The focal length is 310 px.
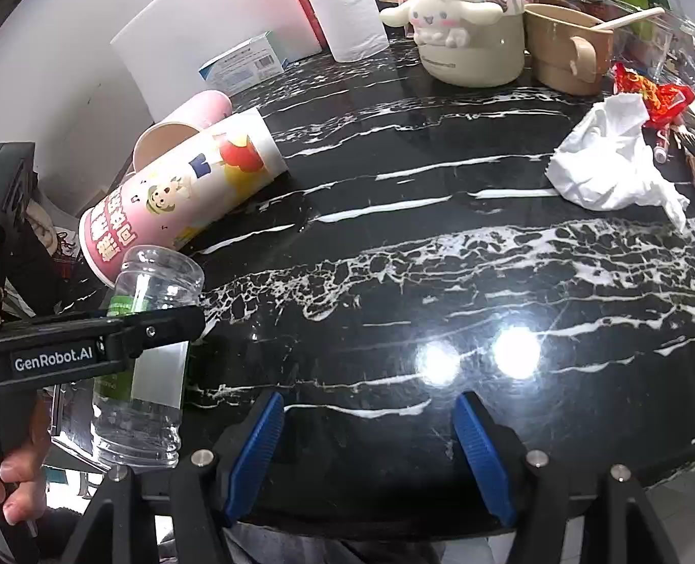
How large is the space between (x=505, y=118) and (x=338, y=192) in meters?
0.145

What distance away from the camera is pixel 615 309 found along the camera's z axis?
0.113m

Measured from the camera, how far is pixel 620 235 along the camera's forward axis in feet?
0.418

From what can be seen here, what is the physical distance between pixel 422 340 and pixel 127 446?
0.162 m

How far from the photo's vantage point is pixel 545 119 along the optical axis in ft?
0.612

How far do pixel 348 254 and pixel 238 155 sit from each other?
0.104 m

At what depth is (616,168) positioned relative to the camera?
0.117 meters

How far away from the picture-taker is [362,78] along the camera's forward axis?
293 millimetres

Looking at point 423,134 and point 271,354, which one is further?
point 423,134

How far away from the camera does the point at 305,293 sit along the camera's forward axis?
0.177 metres

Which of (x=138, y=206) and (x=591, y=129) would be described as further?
(x=138, y=206)

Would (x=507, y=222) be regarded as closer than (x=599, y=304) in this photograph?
No

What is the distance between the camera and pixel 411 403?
13.0cm

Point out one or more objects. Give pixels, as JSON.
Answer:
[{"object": "cream Cinnamoroll container", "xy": [461, 28]}, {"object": "beige mug", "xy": [568, 48]}]

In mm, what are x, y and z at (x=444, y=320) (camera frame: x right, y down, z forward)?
(46, 18, 143)

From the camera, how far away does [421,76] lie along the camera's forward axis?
0.261m

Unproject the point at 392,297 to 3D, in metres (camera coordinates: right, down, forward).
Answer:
(0.023, 0.008, 0.158)

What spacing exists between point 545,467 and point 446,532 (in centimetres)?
7.2
